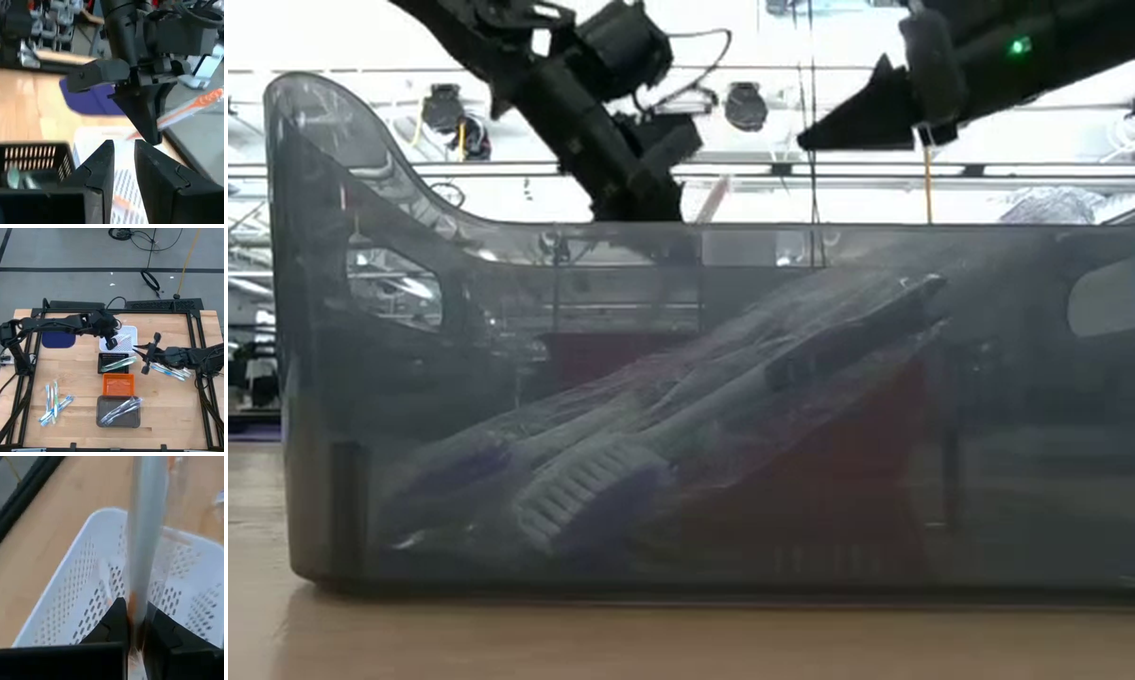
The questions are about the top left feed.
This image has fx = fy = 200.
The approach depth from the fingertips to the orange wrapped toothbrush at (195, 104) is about 3.5 in.
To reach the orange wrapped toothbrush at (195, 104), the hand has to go right.
